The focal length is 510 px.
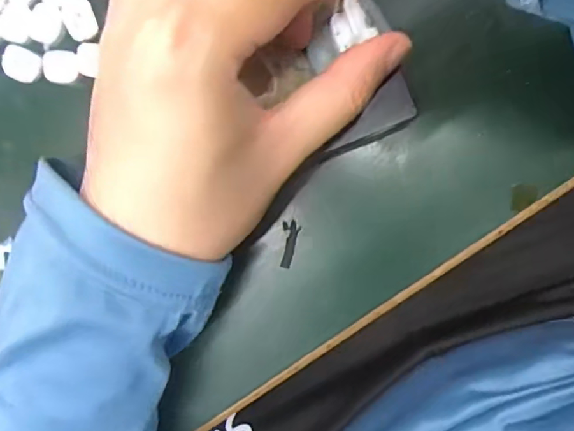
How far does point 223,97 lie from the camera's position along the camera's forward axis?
0.444 feet

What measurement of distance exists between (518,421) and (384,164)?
0.530 ft

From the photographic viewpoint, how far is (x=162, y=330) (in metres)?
0.162

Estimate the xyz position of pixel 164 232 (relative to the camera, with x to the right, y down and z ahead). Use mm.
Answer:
(-37, 5, 151)

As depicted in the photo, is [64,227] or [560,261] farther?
[560,261]

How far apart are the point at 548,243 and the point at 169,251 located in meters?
0.356

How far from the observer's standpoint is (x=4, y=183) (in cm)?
23.3

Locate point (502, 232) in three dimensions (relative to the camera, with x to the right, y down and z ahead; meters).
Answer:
(0.090, 0.007, 0.215)

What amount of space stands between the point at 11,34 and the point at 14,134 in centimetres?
4.4

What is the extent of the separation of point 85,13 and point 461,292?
1.070 feet

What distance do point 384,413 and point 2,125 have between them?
27.9cm

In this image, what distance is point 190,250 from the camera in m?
0.157

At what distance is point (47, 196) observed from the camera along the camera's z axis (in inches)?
6.89

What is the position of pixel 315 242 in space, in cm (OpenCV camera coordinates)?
(1.6, 1.5, 28.9)

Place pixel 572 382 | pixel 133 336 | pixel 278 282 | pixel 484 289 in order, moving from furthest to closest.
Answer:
pixel 484 289 > pixel 572 382 > pixel 278 282 > pixel 133 336

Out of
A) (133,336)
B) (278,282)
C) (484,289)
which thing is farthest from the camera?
(484,289)

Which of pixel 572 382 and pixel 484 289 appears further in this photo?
pixel 484 289

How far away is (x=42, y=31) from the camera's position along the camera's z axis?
21.8 cm

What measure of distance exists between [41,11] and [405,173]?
21.4 cm

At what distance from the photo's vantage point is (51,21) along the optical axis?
216mm

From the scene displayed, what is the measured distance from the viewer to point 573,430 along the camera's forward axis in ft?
0.878

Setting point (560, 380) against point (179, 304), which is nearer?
point (179, 304)

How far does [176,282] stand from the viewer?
0.159 meters
